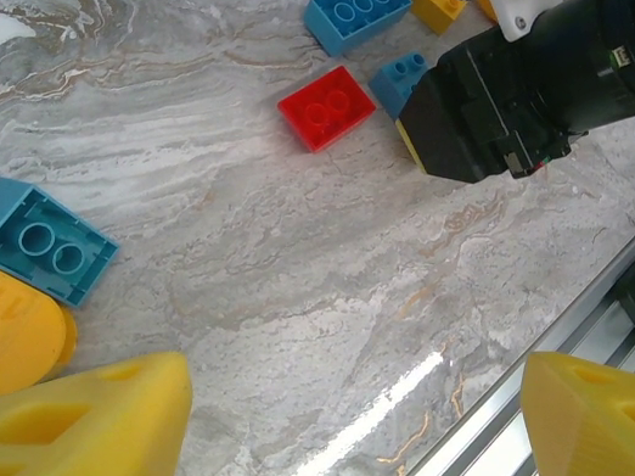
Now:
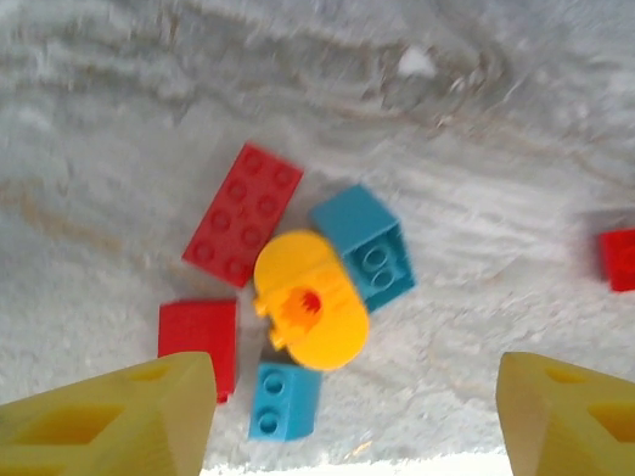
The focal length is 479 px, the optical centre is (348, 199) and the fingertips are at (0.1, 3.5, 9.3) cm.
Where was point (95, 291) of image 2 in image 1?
out of view
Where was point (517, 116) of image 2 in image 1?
[150, 41]
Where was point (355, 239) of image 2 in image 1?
out of view
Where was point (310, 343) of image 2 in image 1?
out of view
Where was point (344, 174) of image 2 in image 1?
out of view
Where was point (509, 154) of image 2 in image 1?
[159, 79]
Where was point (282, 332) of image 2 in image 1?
out of view
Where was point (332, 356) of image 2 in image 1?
[30, 367]
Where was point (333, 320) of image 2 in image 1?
[11, 328]
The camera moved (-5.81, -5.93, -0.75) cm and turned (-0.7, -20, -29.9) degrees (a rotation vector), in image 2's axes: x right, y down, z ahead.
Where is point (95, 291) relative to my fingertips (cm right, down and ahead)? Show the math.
Match in image 1: out of view, so can't triangulate
Depth by eye ≈ 22.7 cm
Right of the camera = (x - centre x) * depth / focal length = (95 - 348) * 22.7 / 479 = -12.0 cm
Down from the camera = (y - centre y) * depth / focal length = (291 - 199) * 22.7 / 479 = 4.4 cm
Offset = (right, down, depth) - fingertips = (-12.0, 4.4, 22.7) - (0.1, 3.5, 9.3) = (-12.1, 0.9, 13.4) cm
Would closing now pinch that exact spot? no
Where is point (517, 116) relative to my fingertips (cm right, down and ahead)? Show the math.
Match in image 1: (150, 41)
Lens distortion: small
Corrected for the turn = (150, 41) rotated by (0.7, 20, 29.9) degrees = (419, 9)
Parallax in y = 9 - 116 = -107 px
Pixels from centre = 9 - 199 = -190 px
Depth = (focal length * move down - pixels from centre * move ahead) / parallax = (479 * (-5.93) - (-190) * (-0.75)) / (-107) = (-2840.47 - 142.5) / (-107) = -2982.97 / (-107) = 27.9 cm
Right of the camera = (x - centre x) * depth / focal length = (517 - 348) * 27.9 / 479 = 9.8 cm
Down from the camera = (y - centre y) * depth / focal length = (116 - 199) * 27.9 / 479 = -4.8 cm
Offset = (right, down, depth) - fingertips = (9.8, -4.8, 27.9) - (0.1, 3.5, 9.3) = (9.7, -8.3, 18.6) cm
Would closing now pinch that exact spot? no
